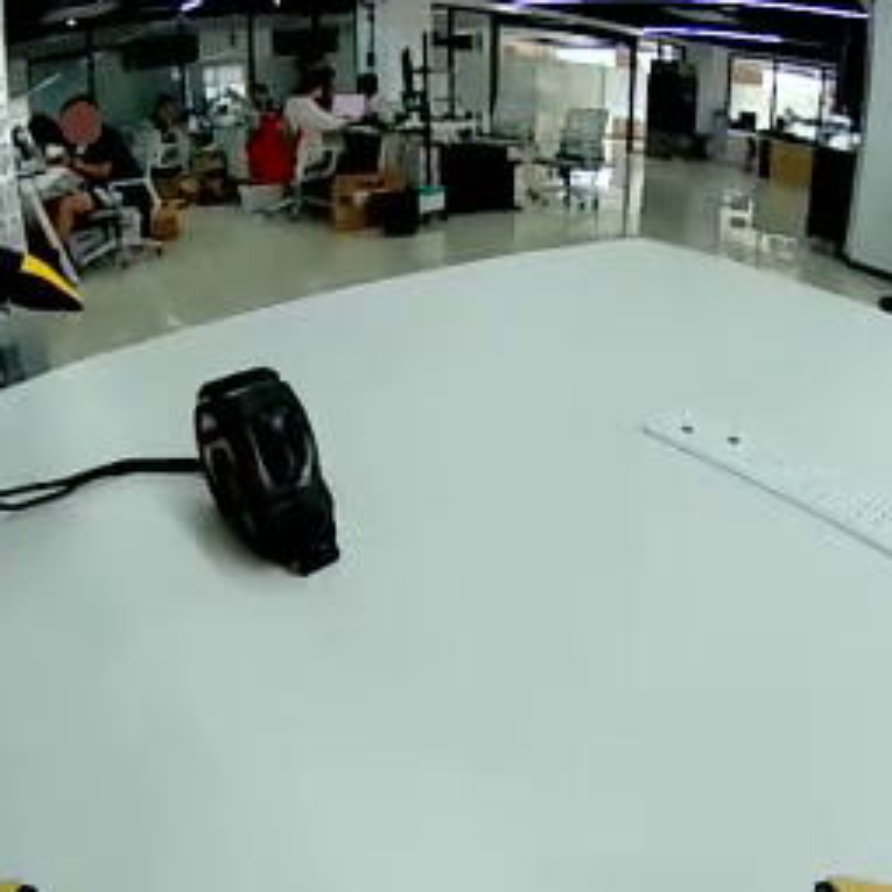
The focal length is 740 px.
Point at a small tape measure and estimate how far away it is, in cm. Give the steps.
Location: (260, 463)
Edges: (235, 372), (289, 568)
Apparent span = sqrt((289 - 235)^2 + (568 - 372)^2) = 203 px
Physical span ≈ 10.4 cm
Distance from the camera = focal length * physical span / apparent span = 740 * 10.4 / 203 = 37.9 cm
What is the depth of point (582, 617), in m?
0.342
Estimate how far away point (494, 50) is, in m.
5.187
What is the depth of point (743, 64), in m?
5.032
